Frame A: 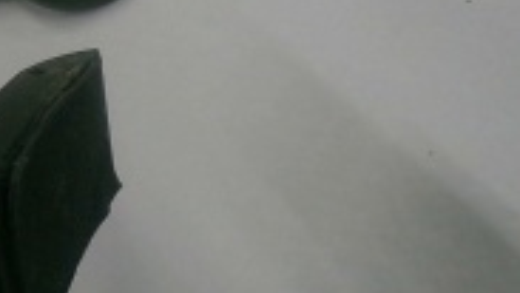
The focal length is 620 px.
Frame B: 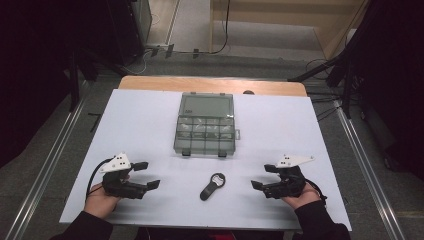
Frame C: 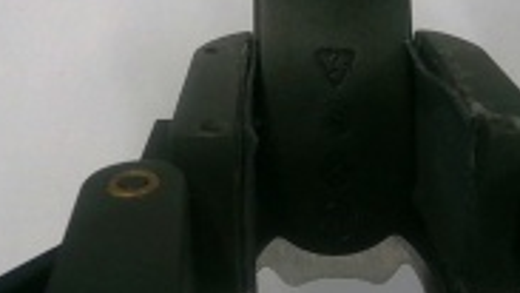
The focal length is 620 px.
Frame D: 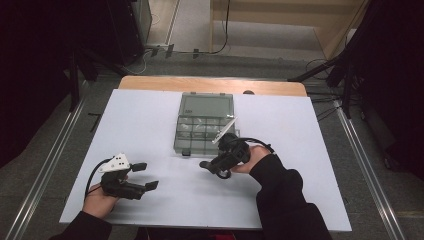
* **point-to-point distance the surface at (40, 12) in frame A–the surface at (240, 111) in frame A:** 7.5 centimetres
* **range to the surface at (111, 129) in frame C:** 17.8 centimetres
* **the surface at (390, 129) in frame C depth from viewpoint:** 9.1 centimetres
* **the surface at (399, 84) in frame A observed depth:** 14.7 centimetres
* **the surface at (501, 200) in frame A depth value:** 12.9 centimetres
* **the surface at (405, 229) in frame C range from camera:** 9.1 centimetres
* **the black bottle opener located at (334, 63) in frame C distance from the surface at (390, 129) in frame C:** 1.3 centimetres
